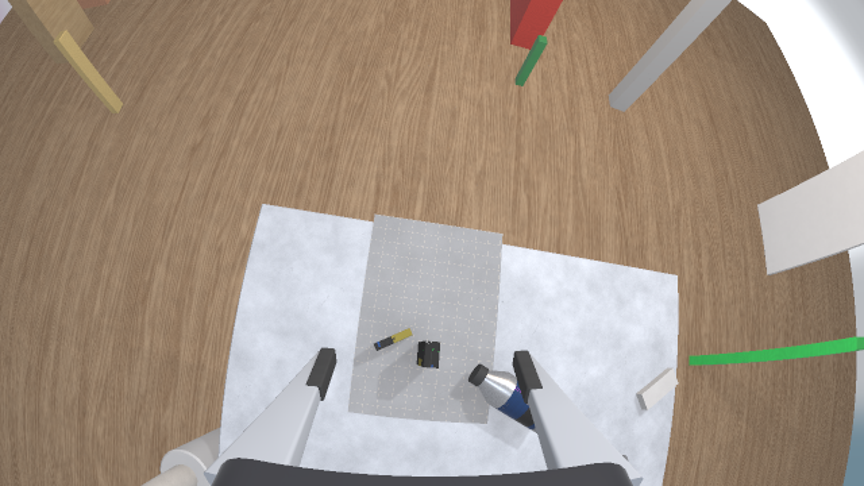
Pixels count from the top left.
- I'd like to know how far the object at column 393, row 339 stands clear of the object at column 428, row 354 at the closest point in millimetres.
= 14
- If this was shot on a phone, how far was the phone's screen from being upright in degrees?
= 72
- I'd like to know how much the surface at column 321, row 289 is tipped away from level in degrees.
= 0
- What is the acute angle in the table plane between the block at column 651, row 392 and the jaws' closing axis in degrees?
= 25
